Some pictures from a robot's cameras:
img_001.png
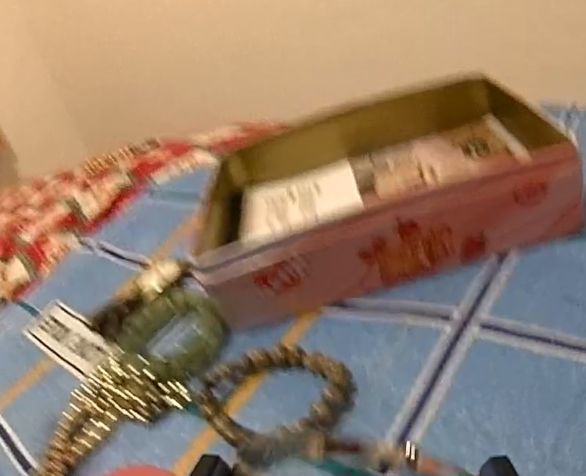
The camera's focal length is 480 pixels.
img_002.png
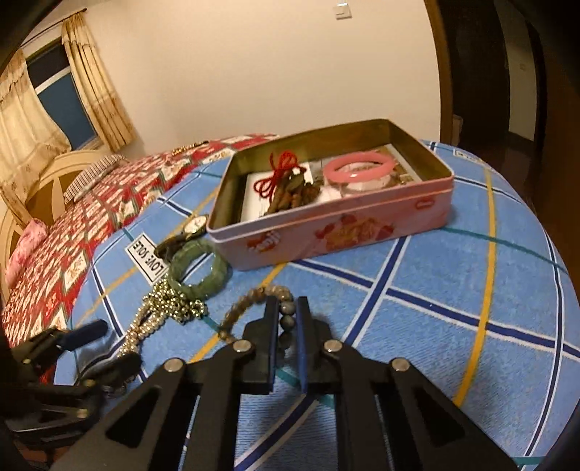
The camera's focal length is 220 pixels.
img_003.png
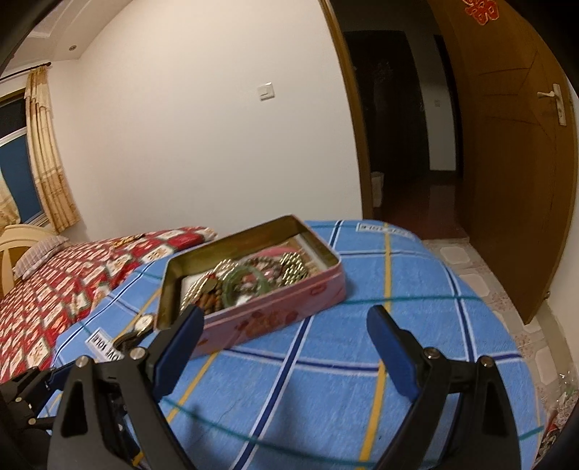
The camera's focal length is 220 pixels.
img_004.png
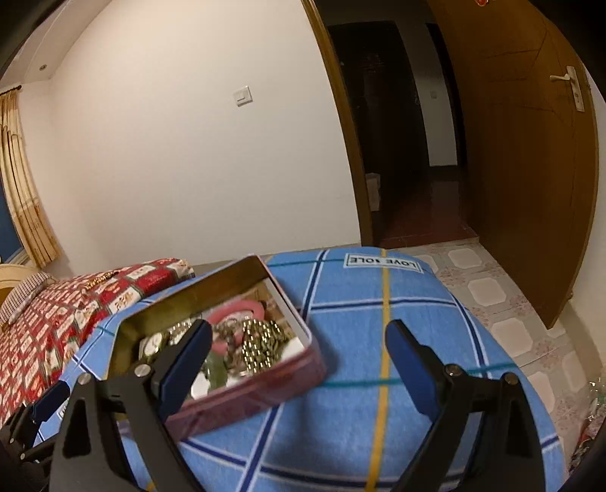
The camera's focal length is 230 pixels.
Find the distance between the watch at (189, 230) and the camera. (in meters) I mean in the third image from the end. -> 0.242 metres
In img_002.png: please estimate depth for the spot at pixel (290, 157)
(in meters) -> 0.212 metres
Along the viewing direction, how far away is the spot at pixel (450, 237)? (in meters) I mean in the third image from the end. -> 0.145 metres
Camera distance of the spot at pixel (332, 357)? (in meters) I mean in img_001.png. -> 0.209 metres
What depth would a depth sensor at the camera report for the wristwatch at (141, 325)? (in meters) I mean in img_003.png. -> 0.243 metres
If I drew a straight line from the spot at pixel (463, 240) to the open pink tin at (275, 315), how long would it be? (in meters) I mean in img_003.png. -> 1.623 metres
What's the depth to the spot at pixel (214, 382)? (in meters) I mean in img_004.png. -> 0.156 metres
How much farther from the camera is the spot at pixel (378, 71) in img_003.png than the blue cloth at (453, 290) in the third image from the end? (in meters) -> 1.730 metres
